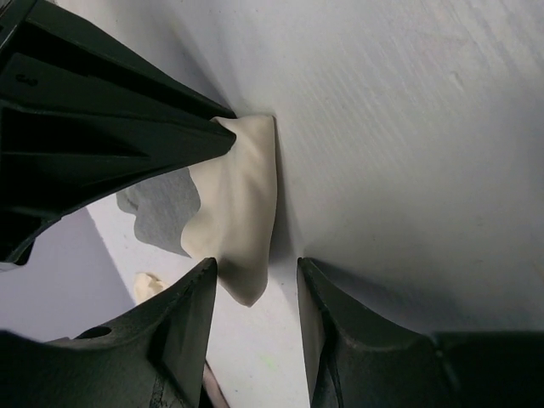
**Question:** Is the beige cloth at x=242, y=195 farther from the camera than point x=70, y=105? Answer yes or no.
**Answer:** Yes

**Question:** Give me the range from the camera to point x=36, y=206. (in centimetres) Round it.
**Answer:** 13

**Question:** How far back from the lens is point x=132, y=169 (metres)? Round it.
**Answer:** 0.13

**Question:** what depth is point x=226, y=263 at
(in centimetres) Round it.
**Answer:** 15

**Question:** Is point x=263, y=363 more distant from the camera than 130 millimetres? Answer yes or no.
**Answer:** Yes

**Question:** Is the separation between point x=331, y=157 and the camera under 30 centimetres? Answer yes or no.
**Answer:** Yes

